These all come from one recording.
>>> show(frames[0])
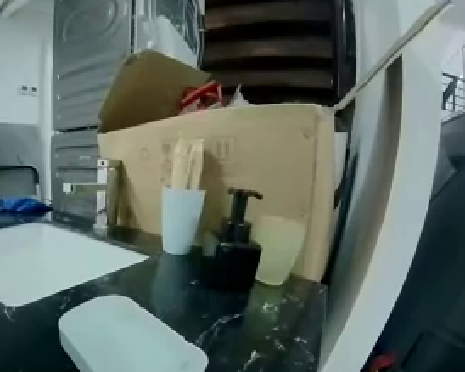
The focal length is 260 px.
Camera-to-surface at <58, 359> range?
5.4in

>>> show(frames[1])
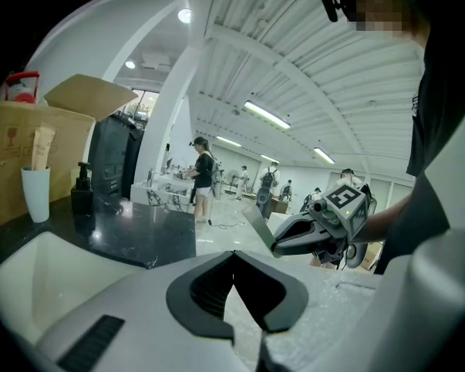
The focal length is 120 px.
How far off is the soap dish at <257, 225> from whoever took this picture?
7.7in

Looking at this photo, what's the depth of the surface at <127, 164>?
41.9in

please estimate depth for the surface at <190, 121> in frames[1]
158.7in

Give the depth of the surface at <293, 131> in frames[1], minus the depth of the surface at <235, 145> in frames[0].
102.9in

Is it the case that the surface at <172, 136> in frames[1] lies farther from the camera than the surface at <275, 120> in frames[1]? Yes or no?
Yes

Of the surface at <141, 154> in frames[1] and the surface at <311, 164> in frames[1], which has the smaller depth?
The surface at <141, 154> in frames[1]

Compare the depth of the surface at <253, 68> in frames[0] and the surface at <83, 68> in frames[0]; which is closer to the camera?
The surface at <83, 68> in frames[0]

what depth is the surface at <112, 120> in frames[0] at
26.3in

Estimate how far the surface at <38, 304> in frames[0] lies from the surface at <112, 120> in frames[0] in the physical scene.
22.5in

